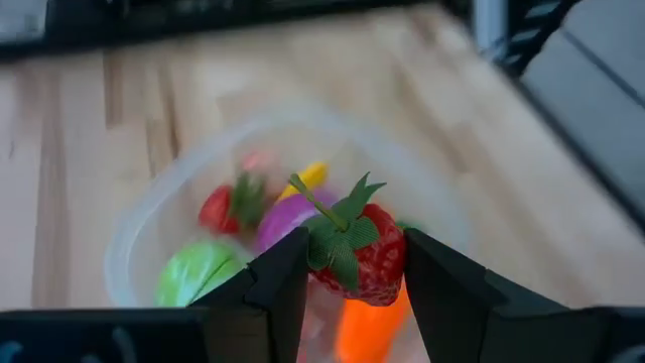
the red strawberry at [234, 207] lateral displacement (centimetres) = left by 6.9
end effector tip to the toy strawberry at [357, 241] distance (centimetres) = 1.3
